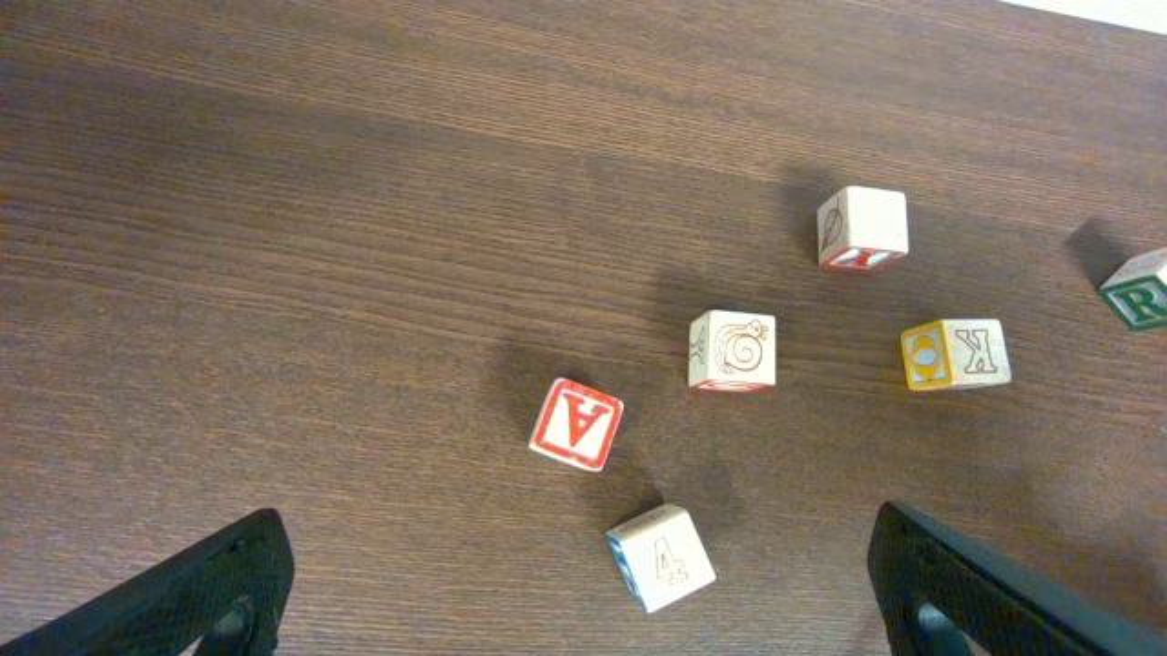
Hey, how would you shift the red-faced cube near (577, 425) so it ends up where the snail-print block near (732, 336) is? Use the camera's left/right, up/down and forward/back. Answer in centimetres. No need to be exact. Use signs: + is right and down and forward. Answer in JSON.
Answer: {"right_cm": 7, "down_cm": -4, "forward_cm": 2}
Is the width of the snail-print block near (732, 336) greater than 2cm? Answer in JSON.
Answer: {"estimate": true}
Is the red-faced cube near (577, 425) too wide for gripper fingers that max out at 1cm? Answer in JSON.
Answer: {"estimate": true}
